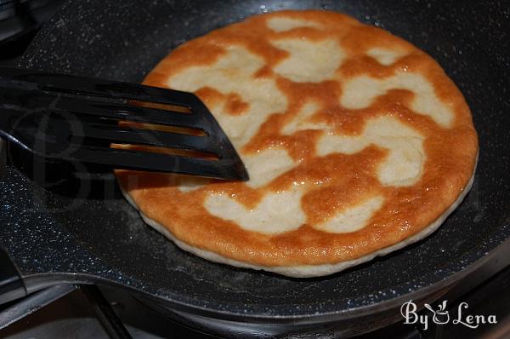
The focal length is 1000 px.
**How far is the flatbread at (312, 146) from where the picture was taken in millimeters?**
approximately 570 mm

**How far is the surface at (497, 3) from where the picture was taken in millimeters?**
approximately 632 mm

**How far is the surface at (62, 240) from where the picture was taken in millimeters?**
approximately 505 mm

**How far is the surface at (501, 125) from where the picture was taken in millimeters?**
approximately 609 mm

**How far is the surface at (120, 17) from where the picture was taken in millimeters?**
approximately 665 mm

